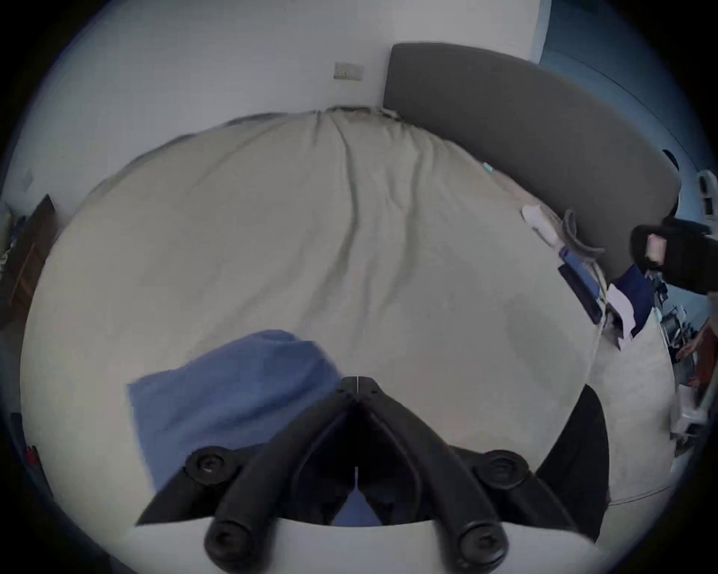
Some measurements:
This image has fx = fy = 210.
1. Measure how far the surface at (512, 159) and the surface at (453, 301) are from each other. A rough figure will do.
About 729 mm.
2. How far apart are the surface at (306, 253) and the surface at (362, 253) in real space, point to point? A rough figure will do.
About 75 mm.
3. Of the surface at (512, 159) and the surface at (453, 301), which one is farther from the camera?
The surface at (512, 159).
